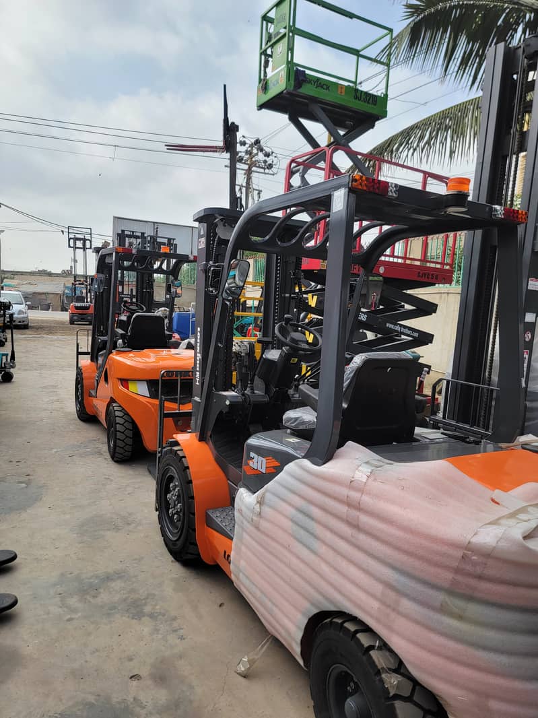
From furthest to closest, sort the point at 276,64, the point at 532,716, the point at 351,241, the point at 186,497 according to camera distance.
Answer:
the point at 276,64, the point at 186,497, the point at 351,241, the point at 532,716

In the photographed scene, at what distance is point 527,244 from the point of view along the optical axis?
3.59m

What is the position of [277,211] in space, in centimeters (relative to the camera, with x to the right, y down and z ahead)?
(4, -78, 267)

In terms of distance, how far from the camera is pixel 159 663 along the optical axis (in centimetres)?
268

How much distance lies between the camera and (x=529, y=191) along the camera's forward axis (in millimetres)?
3623

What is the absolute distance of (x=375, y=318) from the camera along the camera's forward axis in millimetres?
6156

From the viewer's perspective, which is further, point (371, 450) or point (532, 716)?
point (371, 450)

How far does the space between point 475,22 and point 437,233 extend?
600 cm

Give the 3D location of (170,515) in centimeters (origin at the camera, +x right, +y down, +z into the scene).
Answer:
(-74, 117, 379)

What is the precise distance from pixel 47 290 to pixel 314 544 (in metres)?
58.8

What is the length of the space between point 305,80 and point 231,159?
8.63ft

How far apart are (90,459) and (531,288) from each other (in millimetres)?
4942

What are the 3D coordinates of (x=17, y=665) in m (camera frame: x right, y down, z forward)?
(-1.30, 1.57, 2.61)

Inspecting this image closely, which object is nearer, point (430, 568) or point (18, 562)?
point (430, 568)

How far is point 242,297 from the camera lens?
8.11 m

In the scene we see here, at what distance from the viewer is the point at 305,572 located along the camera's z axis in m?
2.13

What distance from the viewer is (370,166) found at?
9.07 metres

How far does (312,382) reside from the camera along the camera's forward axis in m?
4.34

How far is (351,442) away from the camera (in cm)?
213

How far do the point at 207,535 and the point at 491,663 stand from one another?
7.14 feet

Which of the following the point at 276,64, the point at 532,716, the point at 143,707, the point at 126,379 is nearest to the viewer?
the point at 532,716

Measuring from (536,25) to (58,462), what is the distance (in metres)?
7.97

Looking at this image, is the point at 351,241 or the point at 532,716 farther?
the point at 351,241
